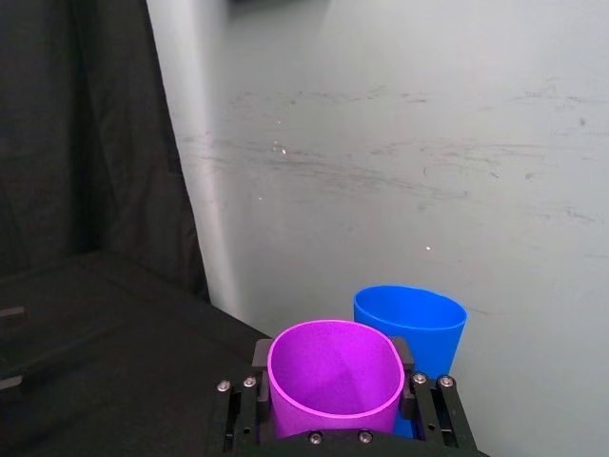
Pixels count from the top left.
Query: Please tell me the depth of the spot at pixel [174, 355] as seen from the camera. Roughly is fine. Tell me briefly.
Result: Depth: 18 inches.
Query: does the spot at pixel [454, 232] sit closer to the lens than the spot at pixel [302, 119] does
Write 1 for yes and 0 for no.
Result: 1
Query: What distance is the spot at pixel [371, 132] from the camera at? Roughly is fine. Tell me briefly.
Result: About 25 inches from the camera.
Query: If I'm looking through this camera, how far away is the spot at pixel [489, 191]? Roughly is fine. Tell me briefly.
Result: Somewhere near 21 inches.
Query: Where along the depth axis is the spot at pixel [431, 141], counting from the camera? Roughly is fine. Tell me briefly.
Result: 23 inches.
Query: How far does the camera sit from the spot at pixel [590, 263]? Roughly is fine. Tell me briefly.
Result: About 19 inches from the camera.
